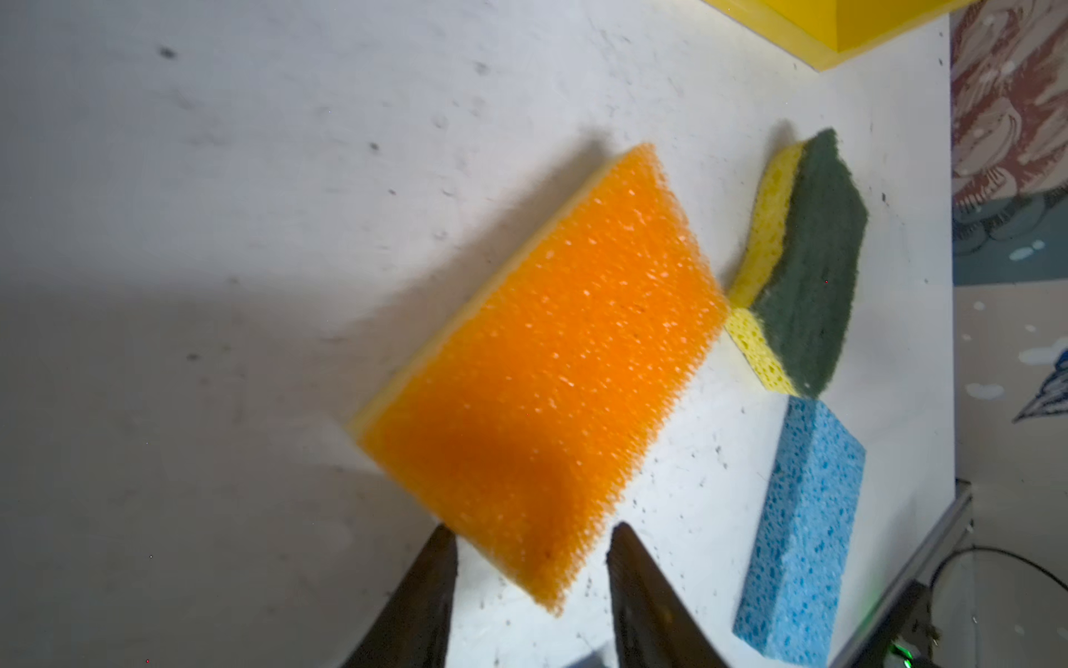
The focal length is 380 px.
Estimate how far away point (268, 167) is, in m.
0.083
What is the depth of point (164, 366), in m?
0.074
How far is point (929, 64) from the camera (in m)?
0.348
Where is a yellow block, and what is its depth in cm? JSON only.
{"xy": [825, 31], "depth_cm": 20.3}
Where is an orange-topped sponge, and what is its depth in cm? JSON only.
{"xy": [513, 427], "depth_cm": 9.5}
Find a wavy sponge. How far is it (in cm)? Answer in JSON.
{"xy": [791, 290], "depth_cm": 16.5}
